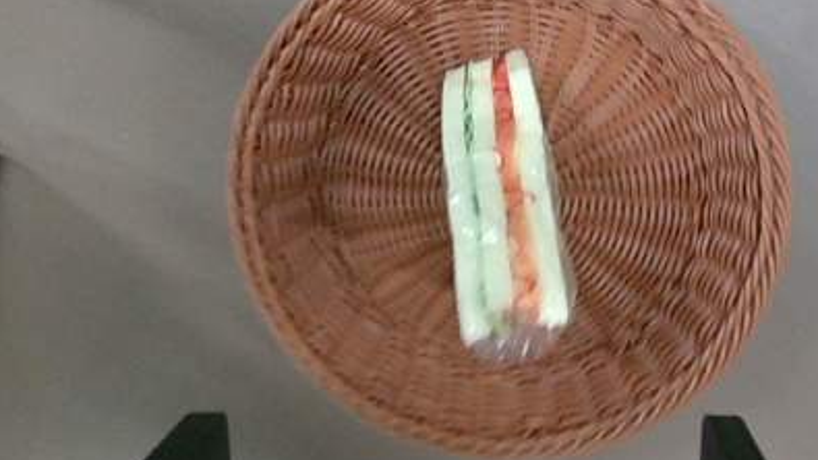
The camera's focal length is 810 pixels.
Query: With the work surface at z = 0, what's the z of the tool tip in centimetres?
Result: About 30.5 cm.
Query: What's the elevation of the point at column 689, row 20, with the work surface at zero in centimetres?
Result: About 5.4 cm.
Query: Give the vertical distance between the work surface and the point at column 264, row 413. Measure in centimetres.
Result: About 0.0 cm.
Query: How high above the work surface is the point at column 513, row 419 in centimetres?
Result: About 4.0 cm.
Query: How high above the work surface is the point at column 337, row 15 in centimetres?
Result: About 4.3 cm.
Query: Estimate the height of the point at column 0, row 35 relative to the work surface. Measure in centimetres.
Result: About 0.0 cm.
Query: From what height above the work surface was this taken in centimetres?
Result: About 45.1 cm.
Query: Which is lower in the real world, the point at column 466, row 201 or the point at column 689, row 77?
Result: The point at column 689, row 77.
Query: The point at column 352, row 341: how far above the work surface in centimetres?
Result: About 3.2 cm.
